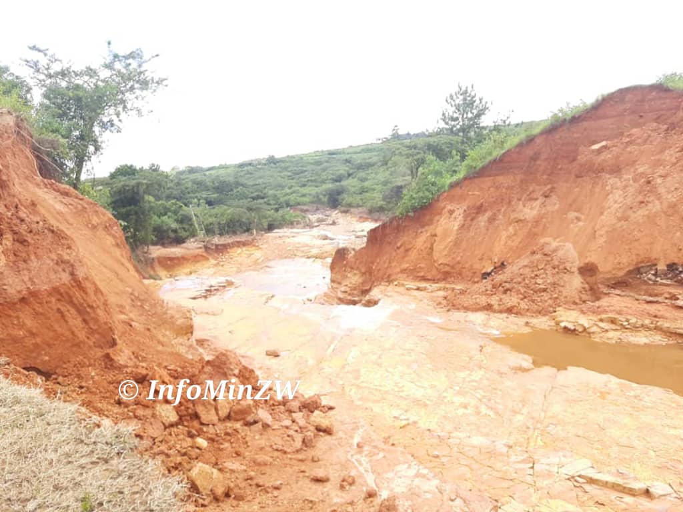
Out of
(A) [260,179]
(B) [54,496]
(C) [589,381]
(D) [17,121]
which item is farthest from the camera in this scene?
(A) [260,179]

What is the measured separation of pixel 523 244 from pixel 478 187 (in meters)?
2.48

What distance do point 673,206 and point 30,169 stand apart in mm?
13079

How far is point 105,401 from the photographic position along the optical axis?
3.41m

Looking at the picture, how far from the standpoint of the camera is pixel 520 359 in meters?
6.74

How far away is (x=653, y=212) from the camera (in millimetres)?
8922

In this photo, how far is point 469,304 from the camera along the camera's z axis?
9.88m

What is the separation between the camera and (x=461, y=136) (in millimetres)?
28656

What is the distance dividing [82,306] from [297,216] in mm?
35336

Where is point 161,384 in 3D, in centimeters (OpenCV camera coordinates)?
(-175, 125, 387)

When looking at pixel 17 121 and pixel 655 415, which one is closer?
pixel 655 415

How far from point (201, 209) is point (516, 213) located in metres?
29.3

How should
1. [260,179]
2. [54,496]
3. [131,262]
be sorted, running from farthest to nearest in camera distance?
[260,179] → [131,262] → [54,496]

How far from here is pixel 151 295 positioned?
709 cm

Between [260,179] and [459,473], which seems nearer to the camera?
[459,473]

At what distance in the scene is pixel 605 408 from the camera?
4918mm

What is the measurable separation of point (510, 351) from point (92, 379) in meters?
6.33

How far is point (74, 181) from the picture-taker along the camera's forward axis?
1320cm

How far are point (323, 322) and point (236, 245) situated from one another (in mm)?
21714

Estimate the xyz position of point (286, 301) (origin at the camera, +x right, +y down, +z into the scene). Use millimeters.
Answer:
(-1716, 1404, 12438)

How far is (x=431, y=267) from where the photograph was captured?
12.5 m

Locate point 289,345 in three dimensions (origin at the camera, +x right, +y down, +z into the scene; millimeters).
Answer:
(-999, 1733, 7707)

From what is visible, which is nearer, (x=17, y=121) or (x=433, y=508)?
(x=433, y=508)
